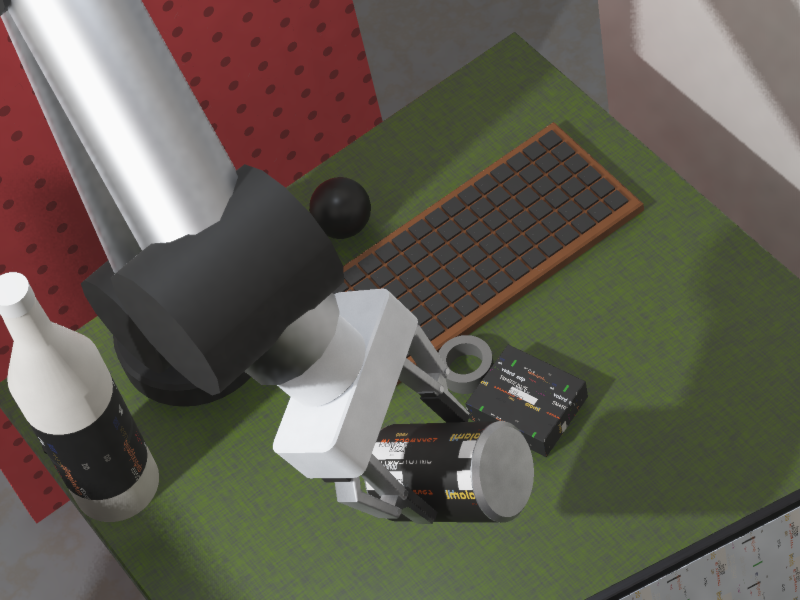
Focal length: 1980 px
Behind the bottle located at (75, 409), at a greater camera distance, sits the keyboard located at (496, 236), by 0.24 m.
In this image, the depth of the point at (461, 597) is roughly 1.61 m.
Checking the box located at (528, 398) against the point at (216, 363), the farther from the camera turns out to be the box located at (528, 398).
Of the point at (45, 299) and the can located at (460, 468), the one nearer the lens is the can located at (460, 468).
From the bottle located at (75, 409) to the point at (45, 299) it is 0.81 m.
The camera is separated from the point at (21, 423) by 1.77 m.
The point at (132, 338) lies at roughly 1.70 m from the camera.
